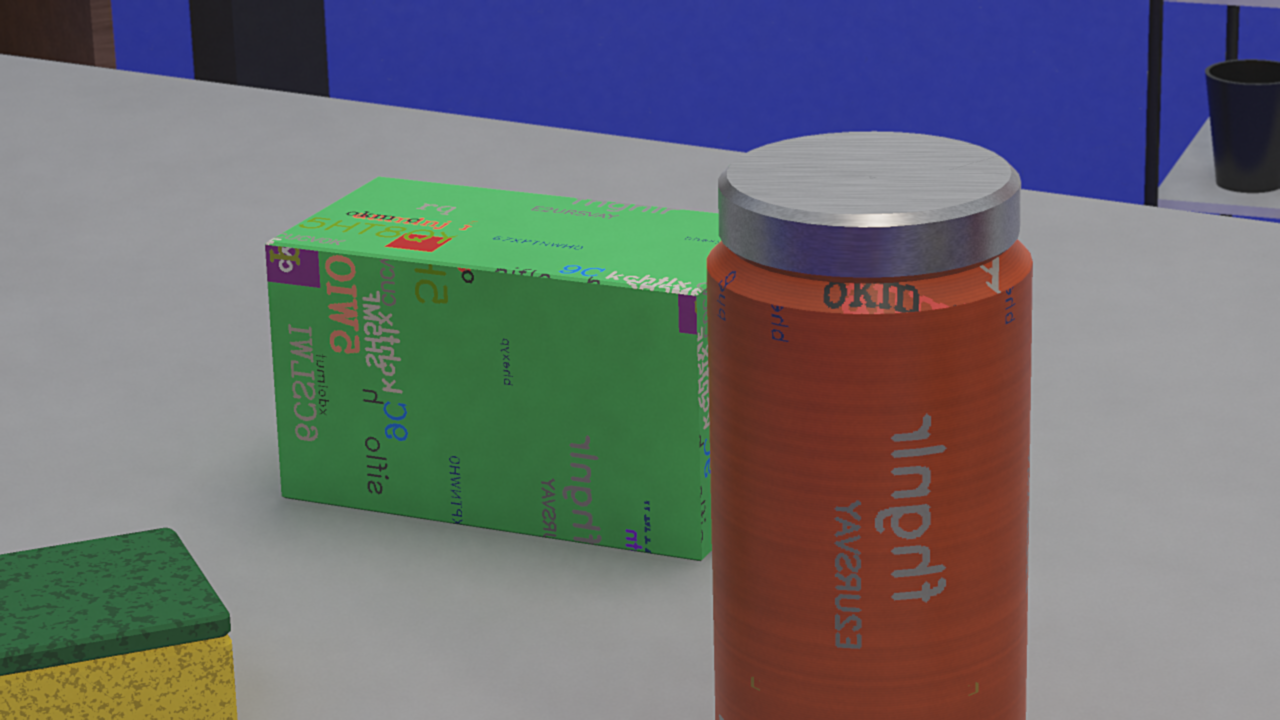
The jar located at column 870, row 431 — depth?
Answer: 28.0 inches
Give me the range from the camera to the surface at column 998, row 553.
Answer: 28.9 inches
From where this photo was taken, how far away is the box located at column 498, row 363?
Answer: 36.2 inches
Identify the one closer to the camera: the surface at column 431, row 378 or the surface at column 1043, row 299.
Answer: the surface at column 431, row 378
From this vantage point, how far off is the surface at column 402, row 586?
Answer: 35.6 inches
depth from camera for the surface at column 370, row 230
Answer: 37.2 inches
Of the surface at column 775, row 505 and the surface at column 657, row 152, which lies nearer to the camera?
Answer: the surface at column 775, row 505
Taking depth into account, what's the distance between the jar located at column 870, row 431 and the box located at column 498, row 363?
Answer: 8.9 inches
